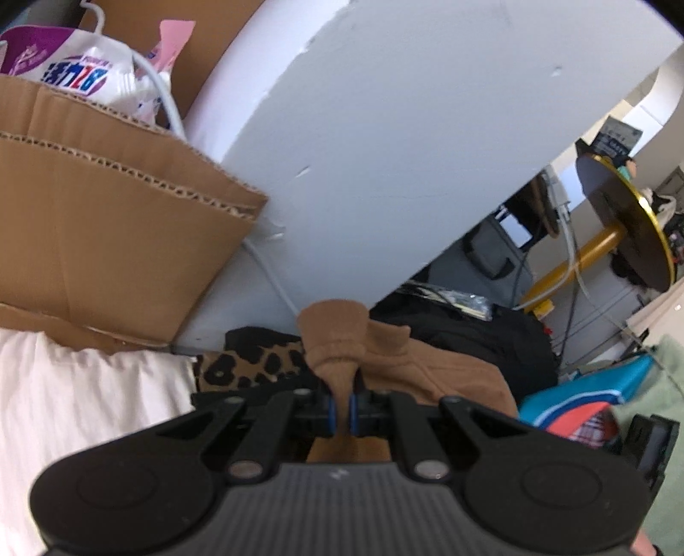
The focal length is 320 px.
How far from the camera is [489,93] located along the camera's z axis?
0.167m

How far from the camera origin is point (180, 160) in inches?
5.93

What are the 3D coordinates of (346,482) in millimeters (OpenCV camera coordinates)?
(1, 37, 56)

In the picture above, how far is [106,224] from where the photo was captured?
13.5 cm

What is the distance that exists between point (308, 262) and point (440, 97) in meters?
0.171

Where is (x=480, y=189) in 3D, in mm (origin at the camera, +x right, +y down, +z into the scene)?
(126, -98, 247)

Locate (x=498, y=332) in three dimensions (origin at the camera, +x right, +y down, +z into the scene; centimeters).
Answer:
(27.0, 5.6, 48.4)

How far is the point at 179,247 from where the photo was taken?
0.163m

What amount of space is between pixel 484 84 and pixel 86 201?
0.253 m

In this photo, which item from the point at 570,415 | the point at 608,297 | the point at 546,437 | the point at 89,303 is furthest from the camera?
the point at 608,297

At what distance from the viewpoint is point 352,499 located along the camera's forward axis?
2.02 inches

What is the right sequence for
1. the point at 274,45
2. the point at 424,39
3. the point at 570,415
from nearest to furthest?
the point at 424,39 < the point at 274,45 < the point at 570,415

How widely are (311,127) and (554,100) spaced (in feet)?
0.665

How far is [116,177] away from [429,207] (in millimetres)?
231

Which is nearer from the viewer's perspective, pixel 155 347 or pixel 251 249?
pixel 251 249

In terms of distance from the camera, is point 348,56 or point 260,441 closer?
point 260,441

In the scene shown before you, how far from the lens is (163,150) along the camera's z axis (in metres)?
0.145

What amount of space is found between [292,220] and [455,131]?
139mm

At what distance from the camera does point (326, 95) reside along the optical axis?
0.152 m

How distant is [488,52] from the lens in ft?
0.457

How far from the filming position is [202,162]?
15.5 centimetres

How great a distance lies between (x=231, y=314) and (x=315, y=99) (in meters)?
0.202

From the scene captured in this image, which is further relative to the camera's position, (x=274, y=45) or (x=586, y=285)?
(x=586, y=285)
